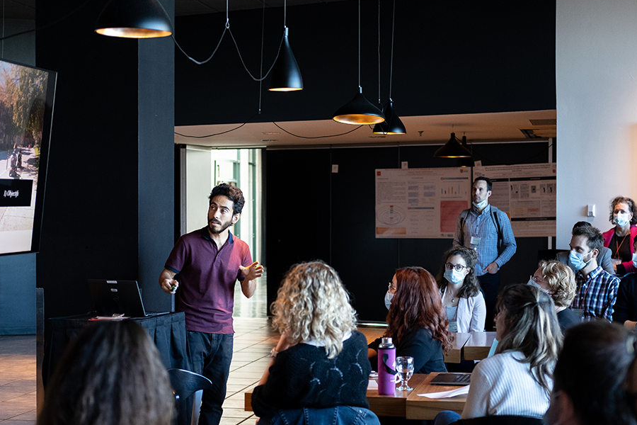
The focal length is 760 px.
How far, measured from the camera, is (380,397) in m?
3.33

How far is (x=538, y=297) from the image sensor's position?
2.80 m

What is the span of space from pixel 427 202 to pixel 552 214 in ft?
5.46

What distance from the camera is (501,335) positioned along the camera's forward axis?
2.87 metres

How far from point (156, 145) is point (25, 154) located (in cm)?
119

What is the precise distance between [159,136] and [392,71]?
377 cm

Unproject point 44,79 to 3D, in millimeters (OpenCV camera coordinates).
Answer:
(-1383, -668, 3917)

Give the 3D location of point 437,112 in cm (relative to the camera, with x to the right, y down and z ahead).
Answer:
(124, -104, 792)

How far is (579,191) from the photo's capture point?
726 cm

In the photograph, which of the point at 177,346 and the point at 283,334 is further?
the point at 177,346

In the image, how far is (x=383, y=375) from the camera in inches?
134

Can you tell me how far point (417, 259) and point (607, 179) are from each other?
361cm

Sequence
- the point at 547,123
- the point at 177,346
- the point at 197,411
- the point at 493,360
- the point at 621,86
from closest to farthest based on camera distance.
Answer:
the point at 493,360
the point at 197,411
the point at 177,346
the point at 621,86
the point at 547,123

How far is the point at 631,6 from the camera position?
23.3ft

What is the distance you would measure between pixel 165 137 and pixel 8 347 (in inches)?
196

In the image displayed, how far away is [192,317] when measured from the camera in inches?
183

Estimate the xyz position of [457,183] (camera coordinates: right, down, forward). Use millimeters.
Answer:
(1875, -395, 10210)

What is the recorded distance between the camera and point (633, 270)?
627 centimetres

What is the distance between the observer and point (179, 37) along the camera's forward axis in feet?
29.5

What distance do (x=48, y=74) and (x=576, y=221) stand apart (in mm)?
5191

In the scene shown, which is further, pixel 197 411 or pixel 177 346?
pixel 177 346

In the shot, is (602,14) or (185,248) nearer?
(185,248)

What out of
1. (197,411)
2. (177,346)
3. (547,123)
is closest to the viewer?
(197,411)
